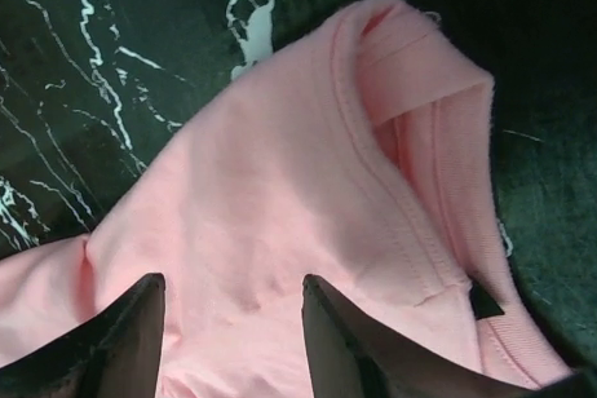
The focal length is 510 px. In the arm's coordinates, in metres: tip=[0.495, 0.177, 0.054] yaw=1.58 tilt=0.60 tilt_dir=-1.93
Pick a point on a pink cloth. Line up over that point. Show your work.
Pink cloth: pixel (336, 164)
Spot straight below the gripper: (277, 232)
Error right in the picture ≈ 0.019 m
Error up in the picture ≈ 0.034 m
Picture right, in the arm's axes = (cos(yaw), sin(yaw)) = (cos(1.58), sin(1.58)) = (-0.009, 1.000)
Picture up, in the arm's axes = (-sin(yaw), cos(yaw)) = (-1.000, -0.009)
Move = error right × picture right + error up × picture up = 0.019 × (-0.009, 1.000) + 0.034 × (-1.000, -0.009) = (-0.034, 0.019) m
Goal = tip + move = (0.495, 0.177) + (-0.034, 0.019) = (0.461, 0.196) m
Length of the move = √((-0.034)² + 0.019²) = 0.039 m
Lined up before moving (within 0.02 m)? 0.039 ≥ 0.02, so no
